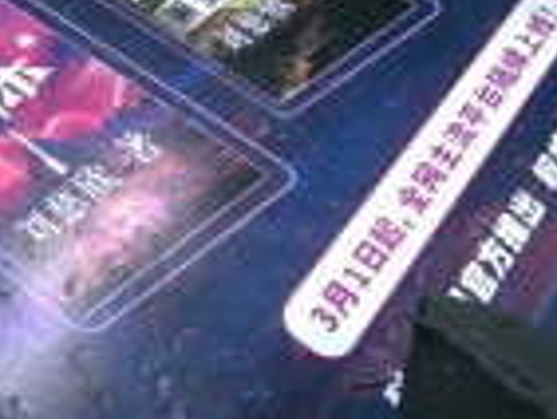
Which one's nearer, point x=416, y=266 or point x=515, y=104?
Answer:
Point x=416, y=266
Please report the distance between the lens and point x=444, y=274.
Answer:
Around 5.0 inches
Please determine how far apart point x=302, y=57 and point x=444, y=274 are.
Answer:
Around 1.7 inches
